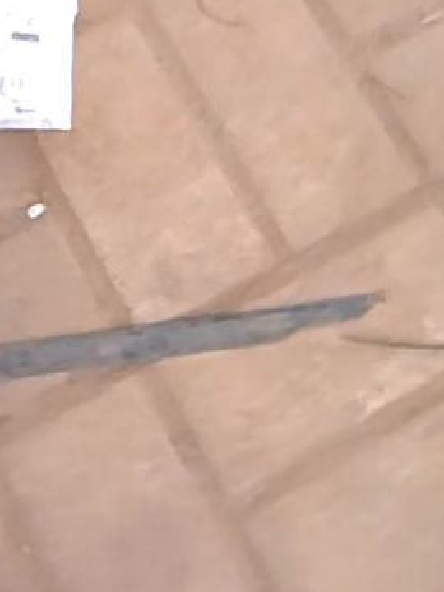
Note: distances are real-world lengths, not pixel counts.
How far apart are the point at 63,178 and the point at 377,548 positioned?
27.4 cm

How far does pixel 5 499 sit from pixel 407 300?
9.64 inches

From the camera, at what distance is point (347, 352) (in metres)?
0.54

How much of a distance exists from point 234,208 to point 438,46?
0.16 meters

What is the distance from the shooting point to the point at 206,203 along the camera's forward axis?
0.56m

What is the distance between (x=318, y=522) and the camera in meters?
0.53

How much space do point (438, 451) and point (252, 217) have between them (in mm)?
167

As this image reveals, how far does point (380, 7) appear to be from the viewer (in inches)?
22.84

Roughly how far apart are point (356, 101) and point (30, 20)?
19.6 centimetres

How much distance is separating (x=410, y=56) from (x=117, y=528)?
0.32 m

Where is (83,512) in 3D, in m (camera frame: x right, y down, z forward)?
(-0.073, 0.114, 0.528)

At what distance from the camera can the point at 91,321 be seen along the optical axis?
546 millimetres

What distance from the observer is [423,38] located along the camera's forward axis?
1.888 ft

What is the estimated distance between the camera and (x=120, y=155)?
1.857ft

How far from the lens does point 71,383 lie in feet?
1.77

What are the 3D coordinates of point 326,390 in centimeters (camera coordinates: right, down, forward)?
(5.8, 5.2, 53.6)

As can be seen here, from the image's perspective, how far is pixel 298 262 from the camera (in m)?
0.55

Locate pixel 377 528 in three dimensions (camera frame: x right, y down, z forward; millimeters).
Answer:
(84, 125, 525)
